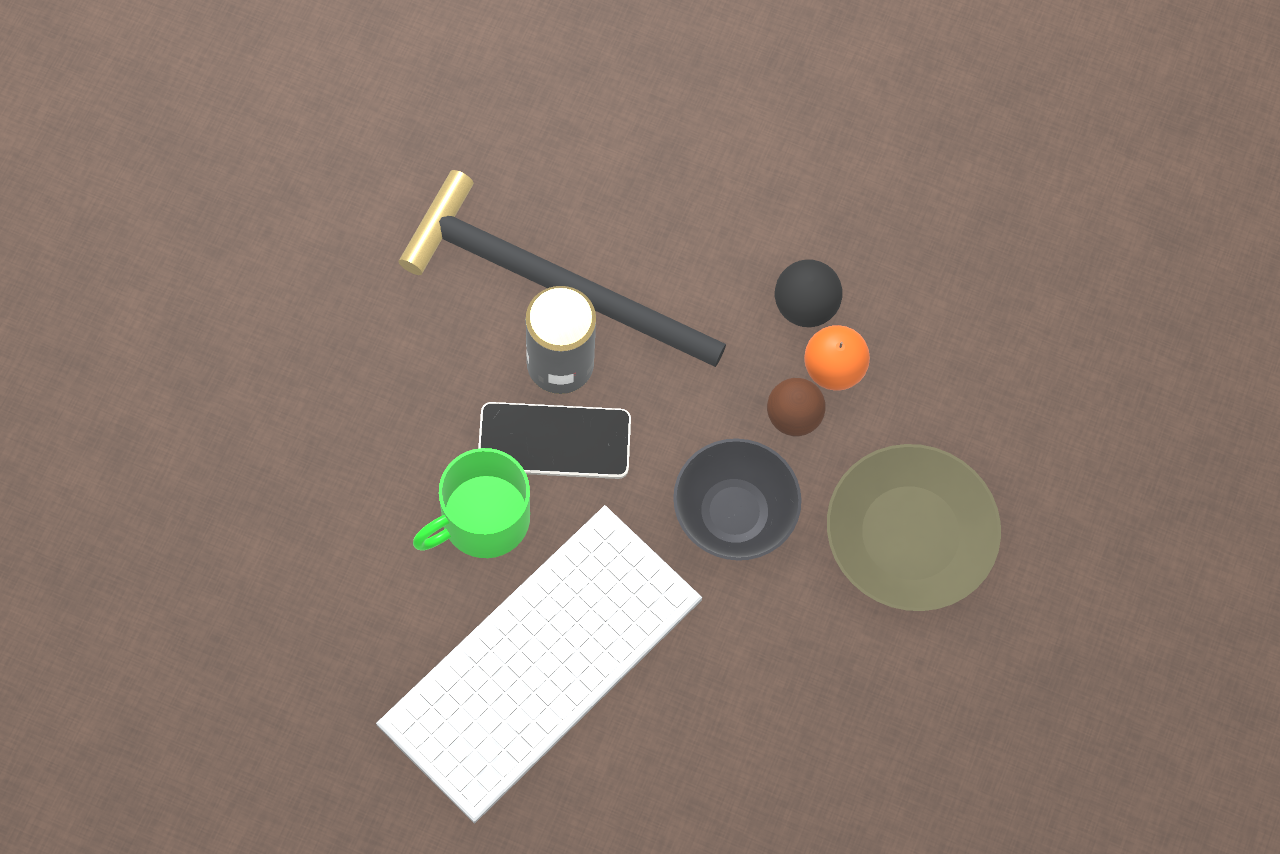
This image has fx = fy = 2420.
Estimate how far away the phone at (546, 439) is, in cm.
235.5
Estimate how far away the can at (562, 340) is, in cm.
227.8
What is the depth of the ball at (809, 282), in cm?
234.8
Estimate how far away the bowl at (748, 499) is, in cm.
230.6
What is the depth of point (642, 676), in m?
2.272
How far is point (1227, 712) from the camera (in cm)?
228.0
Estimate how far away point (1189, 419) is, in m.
2.380
